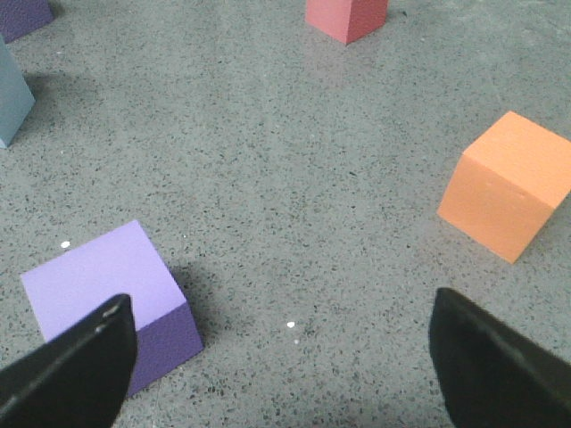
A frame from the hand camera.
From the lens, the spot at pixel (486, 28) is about 48.4 centimetres away.
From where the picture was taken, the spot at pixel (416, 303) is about 27.7 centimetres away.
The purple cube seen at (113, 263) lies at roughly 22.2 centimetres from the camera.
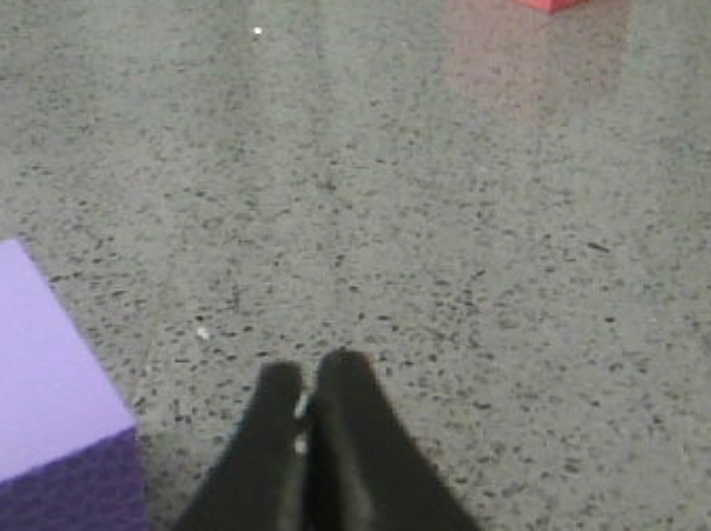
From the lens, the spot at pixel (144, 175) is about 33.7 centimetres away.
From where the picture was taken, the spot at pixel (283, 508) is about 8.6 centimetres away.
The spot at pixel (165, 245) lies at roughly 30.5 centimetres from the camera.
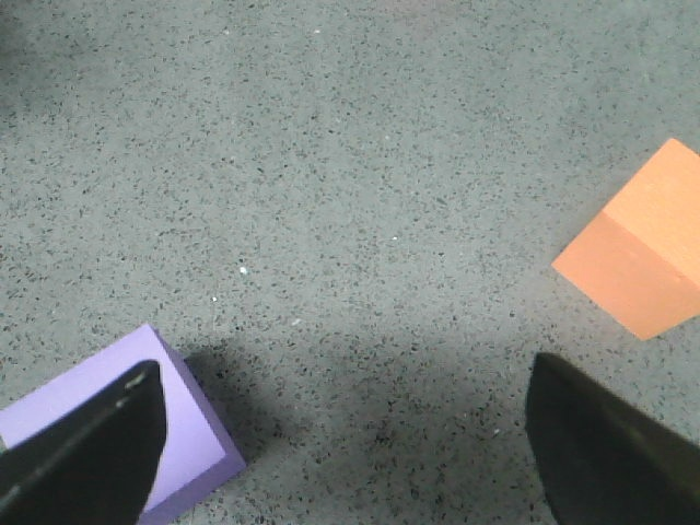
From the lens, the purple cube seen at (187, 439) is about 19.2 centimetres away.
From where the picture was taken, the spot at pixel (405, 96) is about 34.1 centimetres away.
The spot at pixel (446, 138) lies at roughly 32.9 centimetres from the camera.
